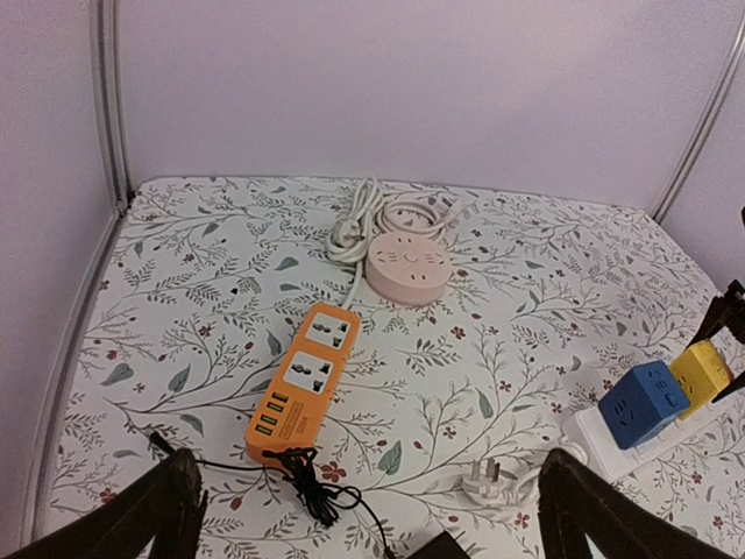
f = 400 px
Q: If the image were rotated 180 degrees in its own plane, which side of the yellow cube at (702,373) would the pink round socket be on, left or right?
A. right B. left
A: A
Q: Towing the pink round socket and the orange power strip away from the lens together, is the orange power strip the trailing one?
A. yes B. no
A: A
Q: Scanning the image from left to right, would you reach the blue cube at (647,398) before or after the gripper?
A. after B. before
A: A
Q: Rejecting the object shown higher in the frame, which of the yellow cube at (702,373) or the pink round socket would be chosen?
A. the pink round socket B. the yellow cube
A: B
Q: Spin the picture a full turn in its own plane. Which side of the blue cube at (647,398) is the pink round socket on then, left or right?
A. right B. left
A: B
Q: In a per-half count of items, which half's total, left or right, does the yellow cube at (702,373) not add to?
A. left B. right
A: A
